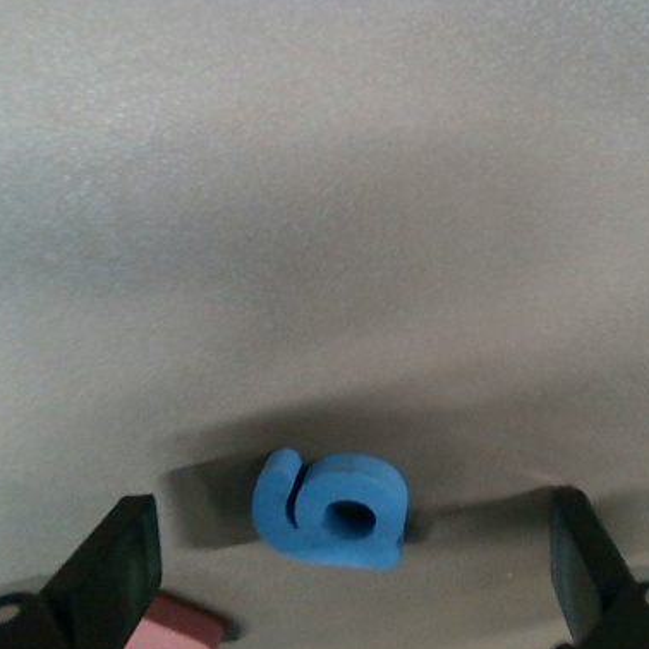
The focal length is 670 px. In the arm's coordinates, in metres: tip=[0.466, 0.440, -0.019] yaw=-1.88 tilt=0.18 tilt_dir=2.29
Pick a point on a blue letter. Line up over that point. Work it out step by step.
Blue letter: at (330, 509)
Going straight down, the gripper lands at: (356, 502)
Gap right in the picture ≈ -0.003 m
Gap up in the picture ≈ 0.010 m
Picture right, in the arm's axes = (cos(yaw), sin(yaw)) = (cos(-1.88), sin(-1.88)) = (-0.304, -0.953)
Picture up, in the arm's axes = (-sin(yaw), cos(yaw)) = (0.953, -0.304)
Move = gap right * picture right + gap up * picture up = -0.003 * (-0.304, -0.953) + 0.010 * (0.953, -0.304) = (0.010, 0.000) m
Target = tip + move = (0.466, 0.440) + (0.010, 0.000) = (0.476, 0.440) m
Distance to move = sqrt(0.010^2 + 0.000^2) = 0.010 m
Lined up already (within 0.02 m)? 0.010 < 0.02, so yes
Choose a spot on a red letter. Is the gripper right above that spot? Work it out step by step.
Red letter: at (174, 634)
Going straight down, the gripper lands at: (356, 502)
Gap right in the picture ≈ -0.040 m
Gap up in the picture ≈ -0.022 m
Picture right, in the arm's axes = (cos(yaw), sin(yaw)) = (cos(-1.88), sin(-1.88)) = (-0.304, -0.953)
Picture up, in the arm's axes = (-sin(yaw), cos(yaw)) = (0.953, -0.304)
Move = gap right * picture right + gap up * picture up = -0.040 * (-0.304, -0.953) + (-0.022) * (0.953, -0.304) = (-0.009, 0.045) m
Target = tip + move = (0.466, 0.440) + (-0.009, 0.045) = (0.457, 0.485) m
Distance to move = sqrt((-0.009)^2 + 0.045^2) = 0.046 m
Lined up (within 0.02 m)? 0.046 >= 0.02, so no
